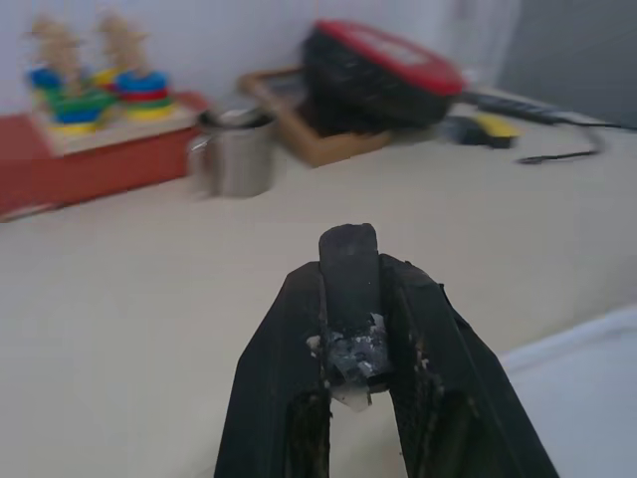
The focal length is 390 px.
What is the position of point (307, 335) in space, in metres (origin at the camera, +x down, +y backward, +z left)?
(0.016, -0.066, 0.002)

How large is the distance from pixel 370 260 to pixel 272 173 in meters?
0.401

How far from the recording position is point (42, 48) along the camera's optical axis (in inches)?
16.38

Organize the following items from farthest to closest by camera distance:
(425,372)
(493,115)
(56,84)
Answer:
(493,115) > (56,84) > (425,372)

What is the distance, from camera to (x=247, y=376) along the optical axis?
6.3 centimetres

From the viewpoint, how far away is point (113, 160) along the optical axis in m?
0.424

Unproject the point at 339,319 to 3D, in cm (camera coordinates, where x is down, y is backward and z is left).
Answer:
(1.6, -7.9, -0.4)

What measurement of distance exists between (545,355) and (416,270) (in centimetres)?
24.5

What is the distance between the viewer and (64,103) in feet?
1.335

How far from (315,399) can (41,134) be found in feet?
1.611

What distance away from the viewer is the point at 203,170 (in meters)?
0.448

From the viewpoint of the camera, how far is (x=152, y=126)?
0.431 metres

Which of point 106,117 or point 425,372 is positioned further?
point 106,117

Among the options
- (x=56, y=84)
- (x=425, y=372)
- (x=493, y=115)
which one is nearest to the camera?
(x=425, y=372)

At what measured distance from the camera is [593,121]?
0.694 metres

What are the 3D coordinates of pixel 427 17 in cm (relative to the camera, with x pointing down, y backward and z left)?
(-43.1, -76.3, -21.0)

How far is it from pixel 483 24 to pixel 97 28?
65.1 cm

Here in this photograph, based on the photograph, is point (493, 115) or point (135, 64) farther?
point (493, 115)

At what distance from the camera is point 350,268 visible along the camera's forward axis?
0.287ft

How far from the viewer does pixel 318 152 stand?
518mm

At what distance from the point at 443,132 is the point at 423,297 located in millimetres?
608

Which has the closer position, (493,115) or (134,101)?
(134,101)
